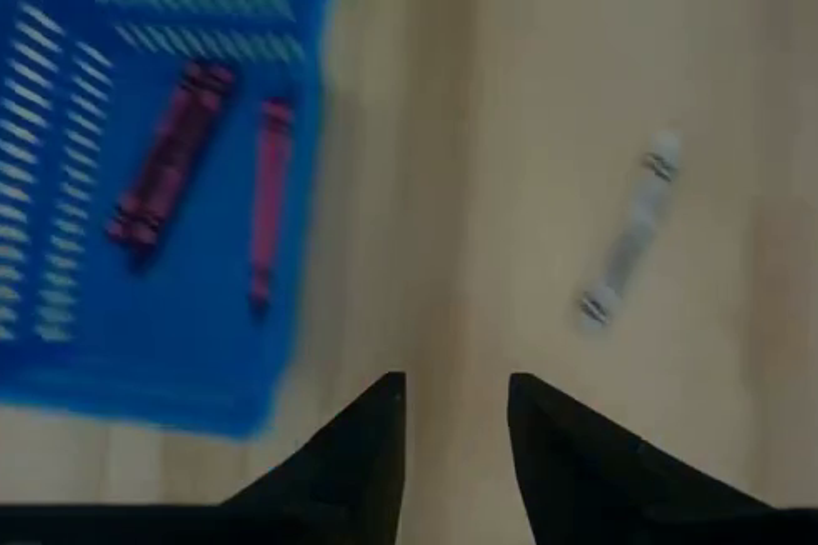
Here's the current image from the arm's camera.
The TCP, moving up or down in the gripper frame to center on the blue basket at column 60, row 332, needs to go 2.7 centimetres down.
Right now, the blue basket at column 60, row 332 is 18.2 centimetres from the gripper tips.
